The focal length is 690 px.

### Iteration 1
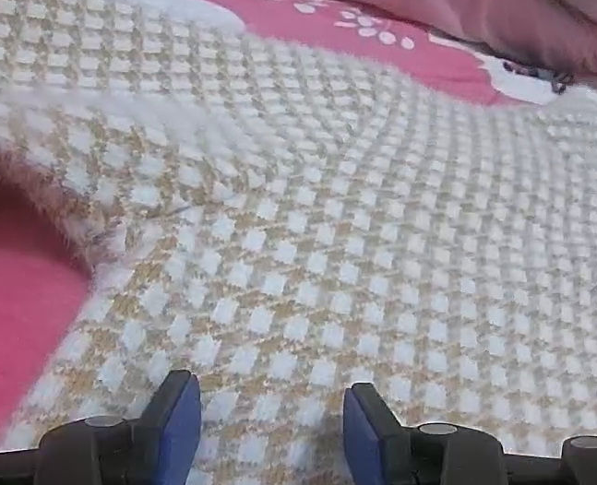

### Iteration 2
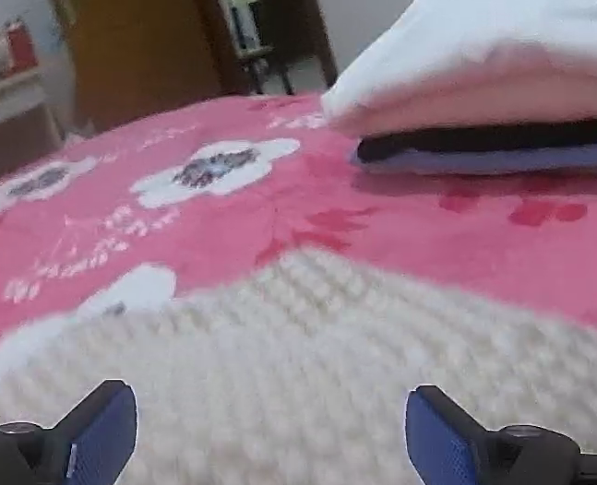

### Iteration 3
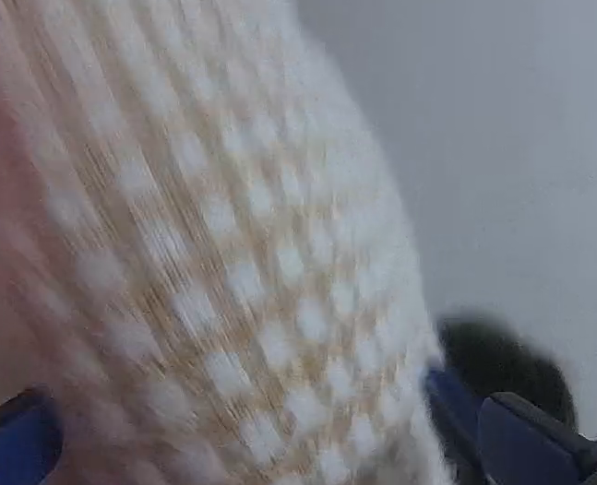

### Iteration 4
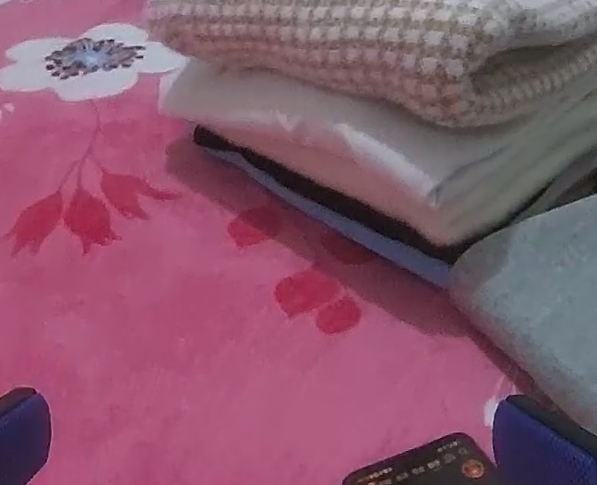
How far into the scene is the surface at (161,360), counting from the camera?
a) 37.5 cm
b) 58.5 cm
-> a)
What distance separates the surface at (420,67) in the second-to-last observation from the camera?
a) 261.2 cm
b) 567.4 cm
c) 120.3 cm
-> c)
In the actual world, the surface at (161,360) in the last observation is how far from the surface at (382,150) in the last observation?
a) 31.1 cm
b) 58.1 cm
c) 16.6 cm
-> c)
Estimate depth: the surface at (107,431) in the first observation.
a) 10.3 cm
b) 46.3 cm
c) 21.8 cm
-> a)
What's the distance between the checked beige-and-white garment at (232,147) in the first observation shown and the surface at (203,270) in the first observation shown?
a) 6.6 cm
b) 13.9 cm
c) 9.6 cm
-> a)
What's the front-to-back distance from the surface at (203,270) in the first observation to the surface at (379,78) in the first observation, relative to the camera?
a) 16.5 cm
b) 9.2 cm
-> a)
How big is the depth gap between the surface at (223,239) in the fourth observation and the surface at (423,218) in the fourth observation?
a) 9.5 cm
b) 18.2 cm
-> a)
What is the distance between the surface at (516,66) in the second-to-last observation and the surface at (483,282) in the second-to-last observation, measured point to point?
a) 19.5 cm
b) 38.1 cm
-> b)
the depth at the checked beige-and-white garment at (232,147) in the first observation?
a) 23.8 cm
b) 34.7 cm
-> a)
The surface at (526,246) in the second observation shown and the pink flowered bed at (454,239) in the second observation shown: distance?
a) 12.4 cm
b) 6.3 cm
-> b)
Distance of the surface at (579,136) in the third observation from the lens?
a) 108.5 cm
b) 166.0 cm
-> a)
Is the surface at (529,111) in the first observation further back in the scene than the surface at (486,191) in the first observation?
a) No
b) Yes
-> b)
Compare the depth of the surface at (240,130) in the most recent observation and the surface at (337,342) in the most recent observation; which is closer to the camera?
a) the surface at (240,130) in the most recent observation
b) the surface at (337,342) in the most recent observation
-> b)
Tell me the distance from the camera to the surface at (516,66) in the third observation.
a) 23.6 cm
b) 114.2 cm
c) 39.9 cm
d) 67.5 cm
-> b)
